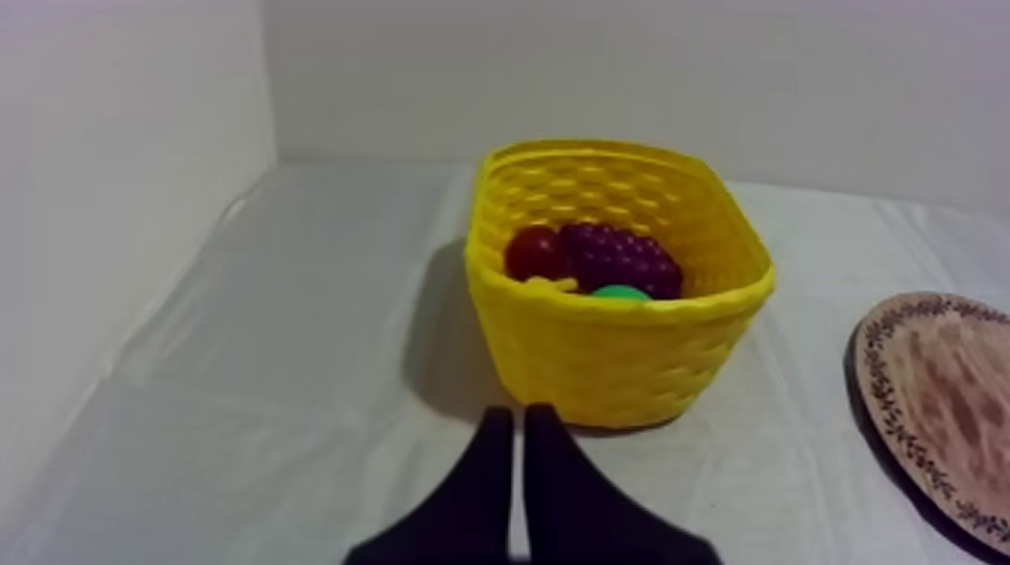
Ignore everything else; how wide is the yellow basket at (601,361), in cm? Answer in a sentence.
I'd put it at 17.0 cm.
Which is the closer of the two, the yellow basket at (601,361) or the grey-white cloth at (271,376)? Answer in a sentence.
It looks like the yellow basket is nearer.
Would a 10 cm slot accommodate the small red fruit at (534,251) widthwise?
Yes
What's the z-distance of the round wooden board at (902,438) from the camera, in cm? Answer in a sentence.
I'd say 32.4 cm.
